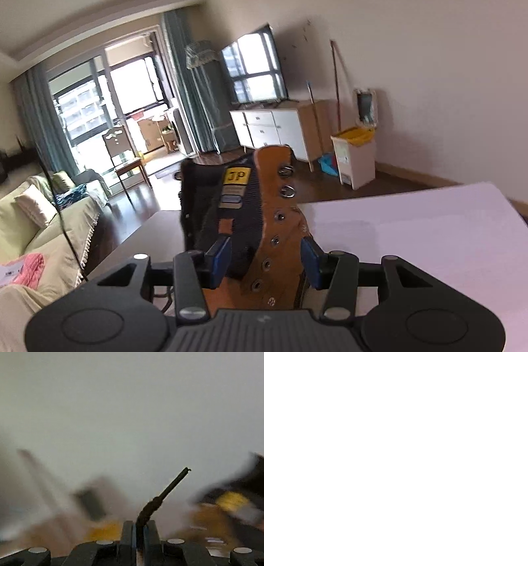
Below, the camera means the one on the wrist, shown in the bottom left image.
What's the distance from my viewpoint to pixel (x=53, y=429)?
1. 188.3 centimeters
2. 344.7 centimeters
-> 1. 188.3 centimeters
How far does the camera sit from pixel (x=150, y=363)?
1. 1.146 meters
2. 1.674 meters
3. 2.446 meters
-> 2. 1.674 meters
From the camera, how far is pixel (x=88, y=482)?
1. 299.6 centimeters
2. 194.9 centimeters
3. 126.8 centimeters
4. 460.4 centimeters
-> 2. 194.9 centimeters
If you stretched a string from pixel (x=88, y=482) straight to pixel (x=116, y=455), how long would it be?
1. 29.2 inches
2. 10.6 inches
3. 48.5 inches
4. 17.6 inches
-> 2. 10.6 inches
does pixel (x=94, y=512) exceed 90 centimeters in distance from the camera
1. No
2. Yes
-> 2. Yes
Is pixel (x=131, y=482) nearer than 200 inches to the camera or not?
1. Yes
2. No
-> 1. Yes
